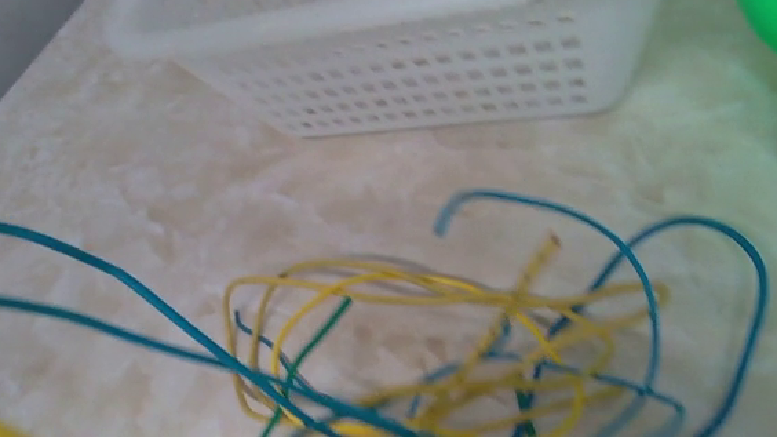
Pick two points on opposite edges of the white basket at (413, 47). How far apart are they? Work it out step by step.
Actual span ≈ 22.8 cm
Edges: (113, 45), (642, 45)
Span in pixels = 642 - 113 = 529 px
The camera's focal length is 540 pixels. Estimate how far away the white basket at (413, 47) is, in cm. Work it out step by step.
Depth = focal length · actual span / span in pixels = 540 · 22.8 / 529 = 23.3 cm
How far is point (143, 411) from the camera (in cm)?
27.3
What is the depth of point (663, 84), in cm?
26.1
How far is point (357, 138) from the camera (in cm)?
31.3
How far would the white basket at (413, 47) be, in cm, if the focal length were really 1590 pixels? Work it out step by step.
Depth = focal length · actual span / span in pixels = 1590 · 22.8 / 529 = 68.5 cm
